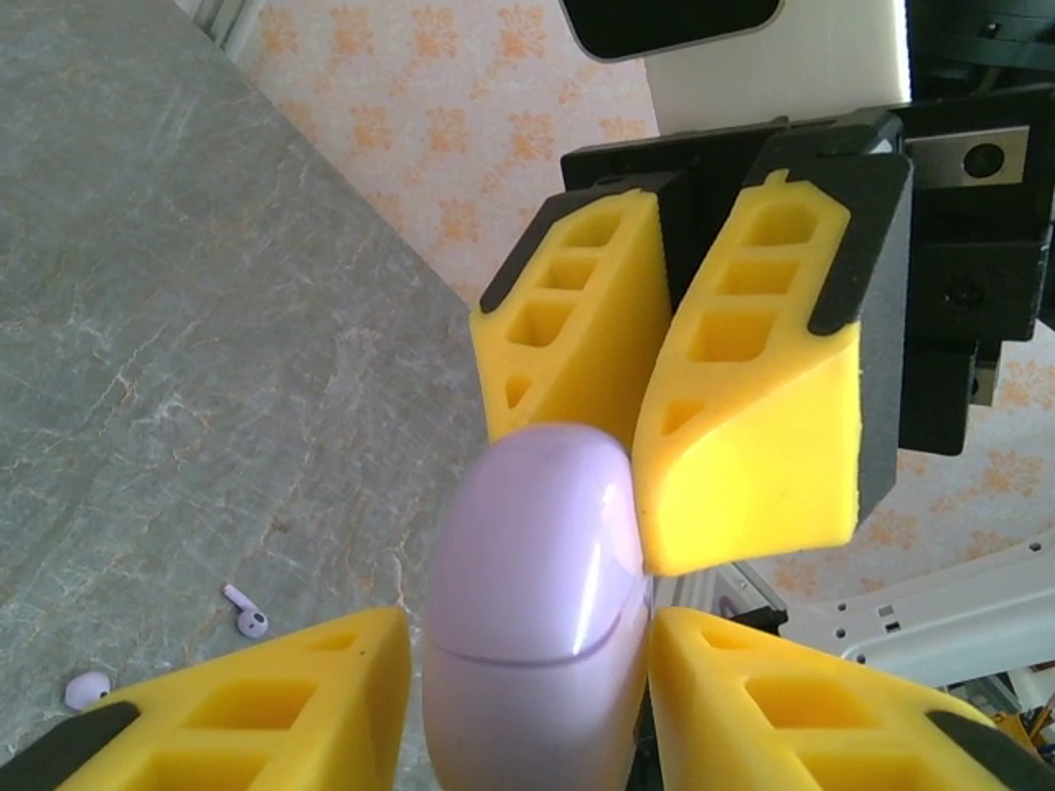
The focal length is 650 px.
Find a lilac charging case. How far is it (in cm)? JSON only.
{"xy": [536, 610], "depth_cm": 6.9}
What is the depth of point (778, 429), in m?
0.083
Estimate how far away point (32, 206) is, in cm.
41.2
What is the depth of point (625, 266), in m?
0.114
